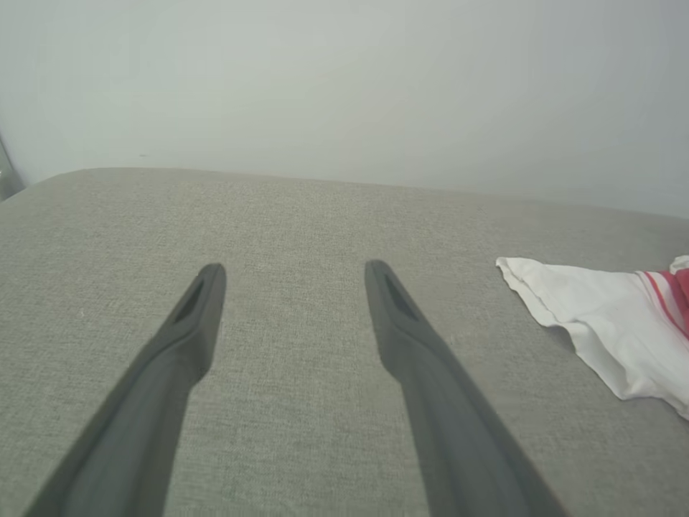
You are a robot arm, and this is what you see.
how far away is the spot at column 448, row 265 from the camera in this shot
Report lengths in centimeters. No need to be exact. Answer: It's roughly 30 cm from the lens.
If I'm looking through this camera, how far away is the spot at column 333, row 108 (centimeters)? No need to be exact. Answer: 55 cm or so.
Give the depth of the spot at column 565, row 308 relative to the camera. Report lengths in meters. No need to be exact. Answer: 0.27 m.
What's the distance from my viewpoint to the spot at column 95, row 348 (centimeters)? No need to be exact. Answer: Its depth is about 19 cm.
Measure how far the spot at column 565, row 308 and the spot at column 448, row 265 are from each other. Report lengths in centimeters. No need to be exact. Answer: Somewhere around 9 cm.
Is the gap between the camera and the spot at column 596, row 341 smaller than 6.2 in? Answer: Nope
